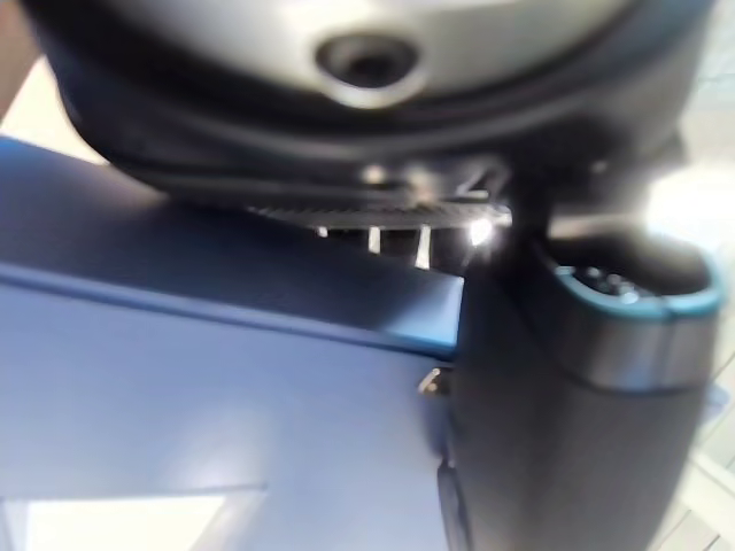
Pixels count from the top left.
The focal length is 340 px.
Query: Which sits closer to the camera, pixel (672, 284) or pixel (446, 334), in this frame?
Result: Pixel (672, 284).
Query: Give me the range from the camera to the folder at (206, 401).
Result: 6.5 cm.
Query: Checking: how far is pixel (510, 331) from my camera right now?
Result: 5.4 cm.
Query: What distance separates pixel (620, 397) from the camera?
Result: 4.5 cm.
